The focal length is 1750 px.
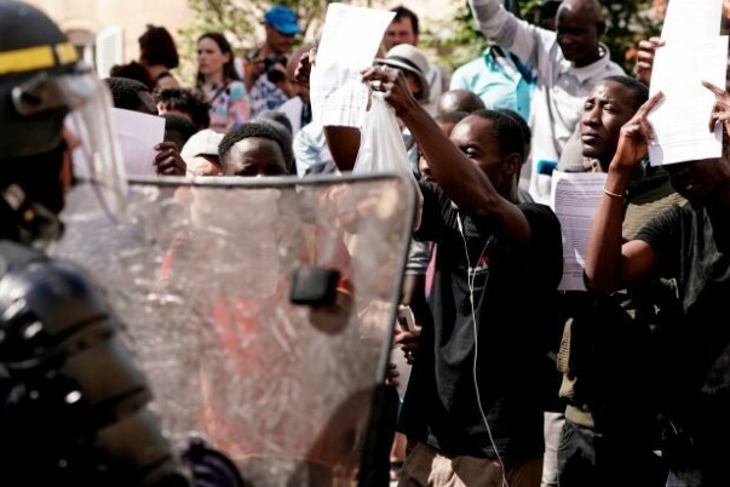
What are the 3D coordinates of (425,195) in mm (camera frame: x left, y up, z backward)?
(-194, 154, -5616)

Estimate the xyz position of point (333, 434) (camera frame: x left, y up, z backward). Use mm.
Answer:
(53, -318, -2925)

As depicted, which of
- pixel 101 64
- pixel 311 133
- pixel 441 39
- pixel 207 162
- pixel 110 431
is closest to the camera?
pixel 110 431

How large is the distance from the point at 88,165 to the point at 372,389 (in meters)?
0.60

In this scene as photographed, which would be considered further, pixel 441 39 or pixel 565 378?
pixel 441 39

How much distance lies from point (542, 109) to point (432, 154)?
3188mm

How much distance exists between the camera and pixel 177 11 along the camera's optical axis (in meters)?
30.0

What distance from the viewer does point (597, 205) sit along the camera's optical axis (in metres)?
5.75

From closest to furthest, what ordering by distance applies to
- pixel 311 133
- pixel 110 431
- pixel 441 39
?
pixel 110 431
pixel 311 133
pixel 441 39

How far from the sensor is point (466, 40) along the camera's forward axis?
68.5ft

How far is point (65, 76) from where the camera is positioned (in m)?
2.78

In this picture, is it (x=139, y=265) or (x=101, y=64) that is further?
(x=101, y=64)

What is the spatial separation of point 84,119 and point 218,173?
3612 millimetres

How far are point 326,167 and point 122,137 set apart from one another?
253 cm

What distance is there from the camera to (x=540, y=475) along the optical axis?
18.5ft

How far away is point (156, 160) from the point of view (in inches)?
244

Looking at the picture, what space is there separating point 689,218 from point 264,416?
2.80m

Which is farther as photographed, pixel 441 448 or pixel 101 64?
pixel 101 64

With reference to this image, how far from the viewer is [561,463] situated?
6.08 m

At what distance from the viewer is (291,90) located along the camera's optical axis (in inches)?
390

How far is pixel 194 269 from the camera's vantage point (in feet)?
10.2

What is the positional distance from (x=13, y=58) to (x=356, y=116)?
2.92 m

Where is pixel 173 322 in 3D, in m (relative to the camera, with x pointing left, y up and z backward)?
(0.34, -0.14, -3.07)
